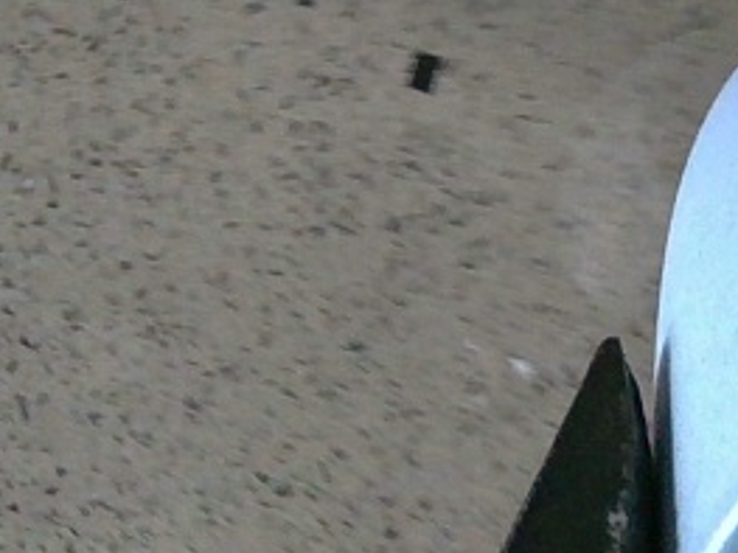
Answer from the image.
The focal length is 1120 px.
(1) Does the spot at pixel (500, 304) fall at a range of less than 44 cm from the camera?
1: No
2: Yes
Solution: 2
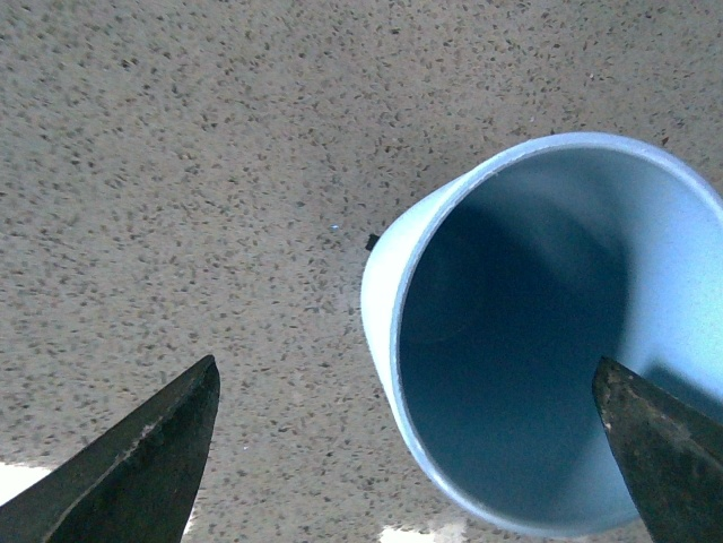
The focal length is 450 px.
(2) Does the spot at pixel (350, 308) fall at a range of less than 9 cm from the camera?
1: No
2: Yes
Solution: 1
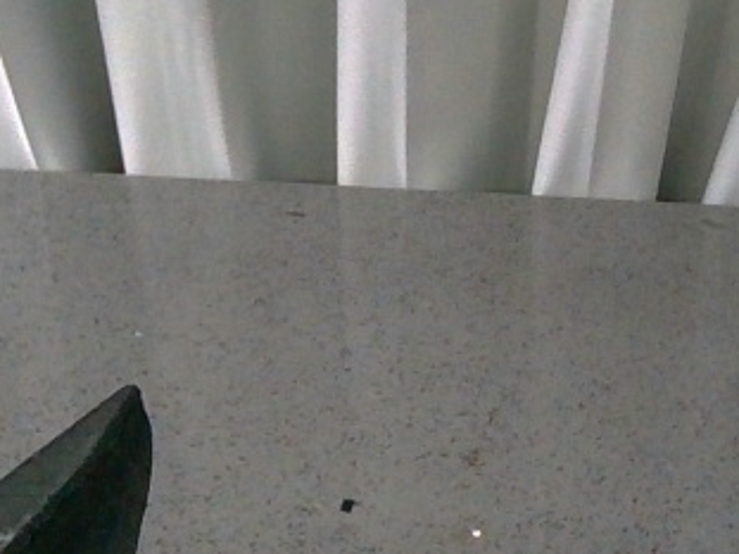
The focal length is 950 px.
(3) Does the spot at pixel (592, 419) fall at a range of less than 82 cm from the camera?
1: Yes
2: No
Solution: 1
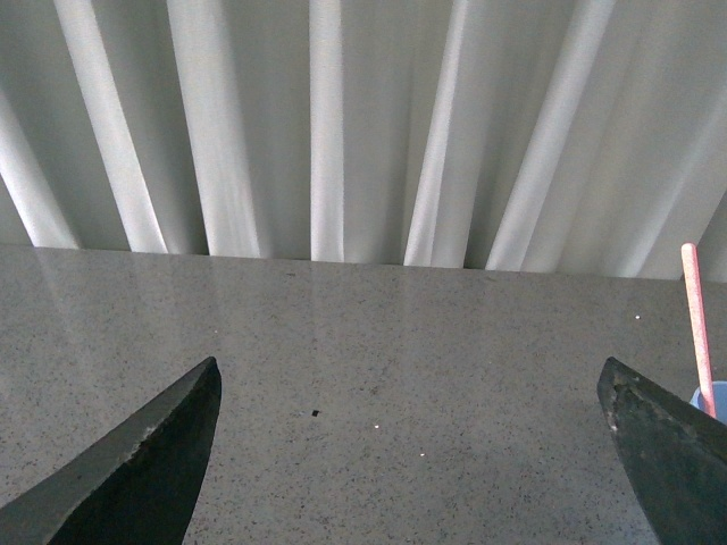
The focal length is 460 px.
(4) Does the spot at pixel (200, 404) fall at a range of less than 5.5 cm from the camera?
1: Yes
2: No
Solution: 2
